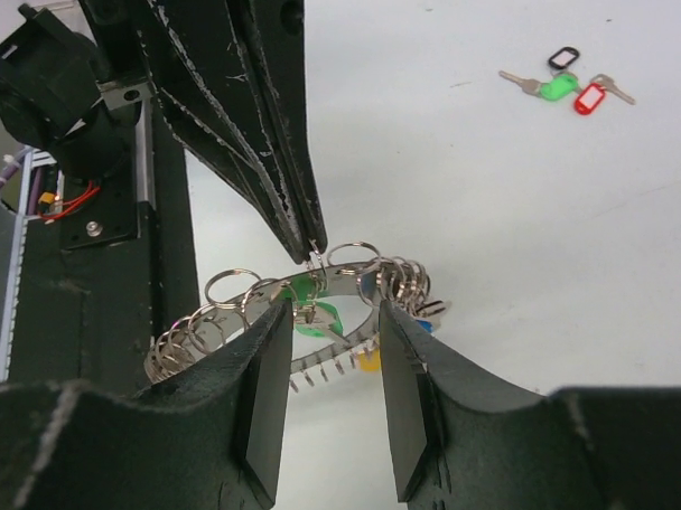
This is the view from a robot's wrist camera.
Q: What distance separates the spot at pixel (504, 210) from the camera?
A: I'd estimate 16.2 inches.
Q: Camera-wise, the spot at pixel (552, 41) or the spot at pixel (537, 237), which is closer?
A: The spot at pixel (537, 237) is nearer.
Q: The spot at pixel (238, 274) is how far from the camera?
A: 15.4 inches or so.
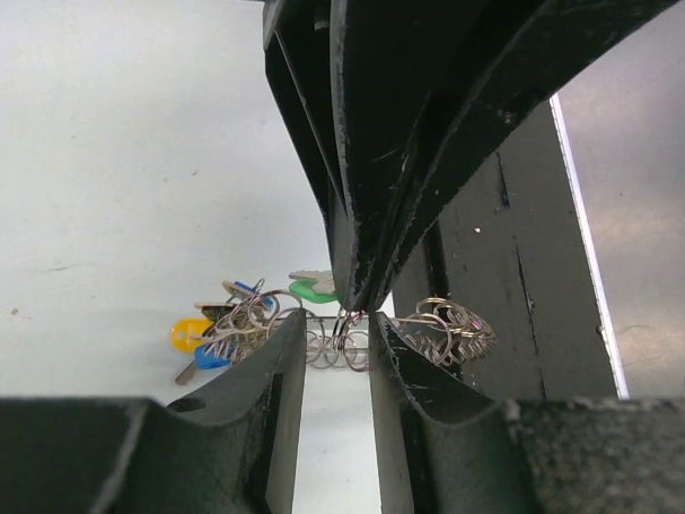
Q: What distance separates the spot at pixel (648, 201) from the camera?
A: I'd estimate 14.6 inches.
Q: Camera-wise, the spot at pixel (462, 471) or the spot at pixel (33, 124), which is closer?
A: The spot at pixel (462, 471) is nearer.
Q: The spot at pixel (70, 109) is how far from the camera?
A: 12.6 inches or so.
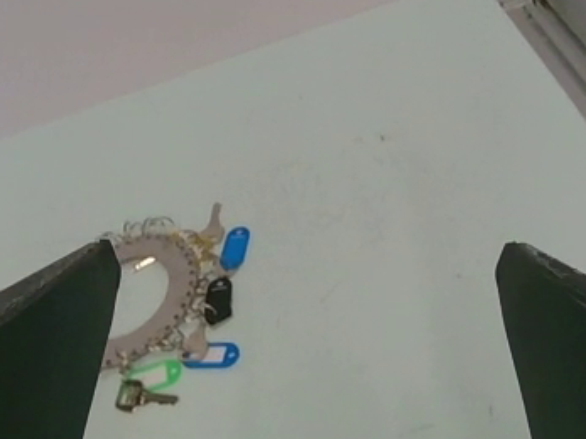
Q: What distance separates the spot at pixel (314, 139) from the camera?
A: I'd estimate 25.3 inches.
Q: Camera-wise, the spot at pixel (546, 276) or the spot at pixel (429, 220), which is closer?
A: The spot at pixel (546, 276) is nearer.
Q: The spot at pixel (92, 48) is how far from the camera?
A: 30.1 inches or so.
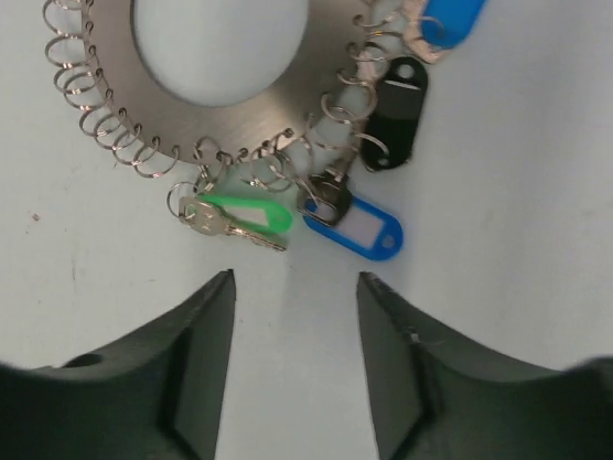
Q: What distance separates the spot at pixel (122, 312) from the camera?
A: I'd estimate 8.8 inches.
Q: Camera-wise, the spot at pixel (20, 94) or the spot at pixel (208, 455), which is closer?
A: The spot at pixel (208, 455) is nearer.
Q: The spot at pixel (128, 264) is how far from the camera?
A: 8.7 inches or so.
